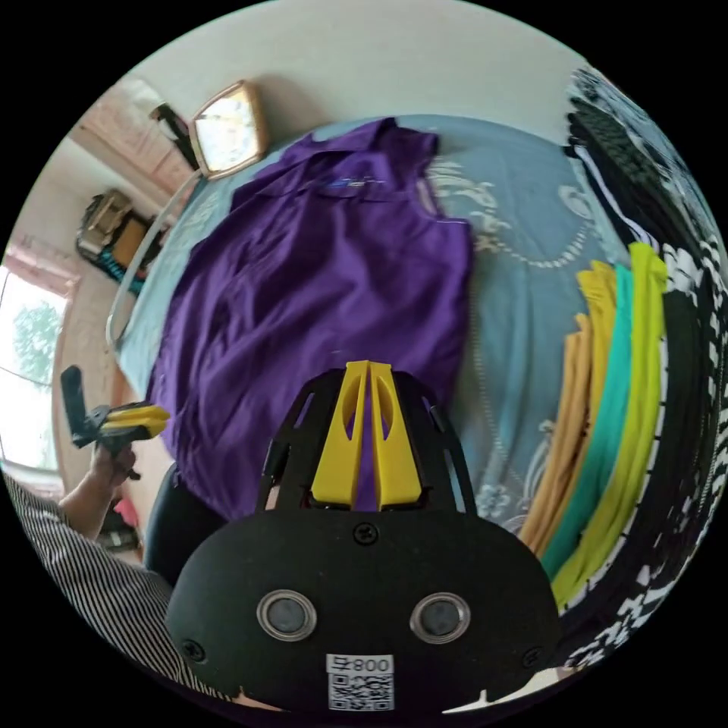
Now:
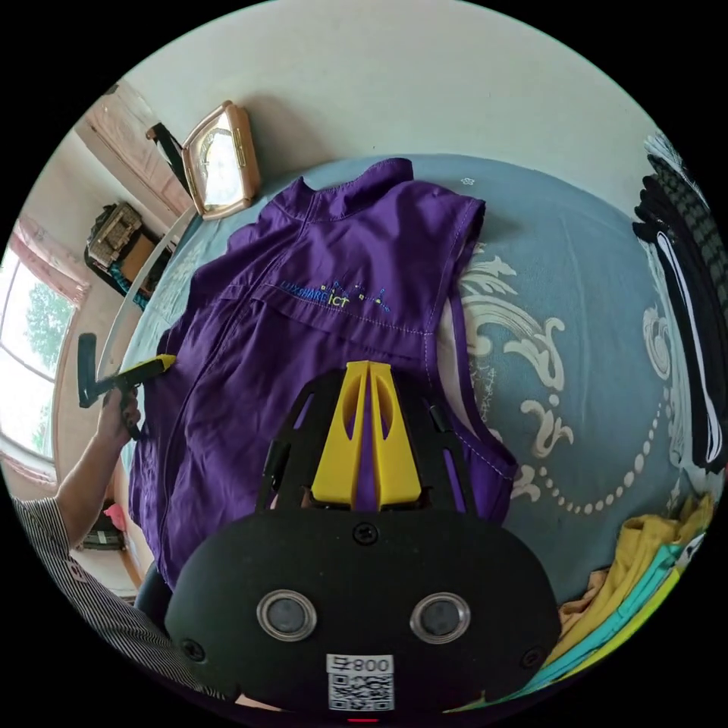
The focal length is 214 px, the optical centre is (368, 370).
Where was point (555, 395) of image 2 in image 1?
[490, 209]
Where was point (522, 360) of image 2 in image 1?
[466, 197]
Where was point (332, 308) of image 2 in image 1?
[353, 186]
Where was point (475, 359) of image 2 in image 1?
[439, 198]
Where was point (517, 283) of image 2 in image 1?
[460, 170]
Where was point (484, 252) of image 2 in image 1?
[440, 159]
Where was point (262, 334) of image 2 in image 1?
[307, 203]
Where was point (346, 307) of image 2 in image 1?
[361, 185]
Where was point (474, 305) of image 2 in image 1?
[435, 179]
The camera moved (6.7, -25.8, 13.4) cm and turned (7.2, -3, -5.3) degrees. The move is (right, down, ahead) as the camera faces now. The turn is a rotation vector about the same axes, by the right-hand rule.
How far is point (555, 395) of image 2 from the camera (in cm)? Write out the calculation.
Match in image 1: (490, 209)
Lens distortion: too large to triangulate
Estimated depth ≈ 17.1 cm
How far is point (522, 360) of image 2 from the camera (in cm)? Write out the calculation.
Match in image 1: (466, 197)
Lens distortion: too large to triangulate
Estimated depth ≈ 19.2 cm
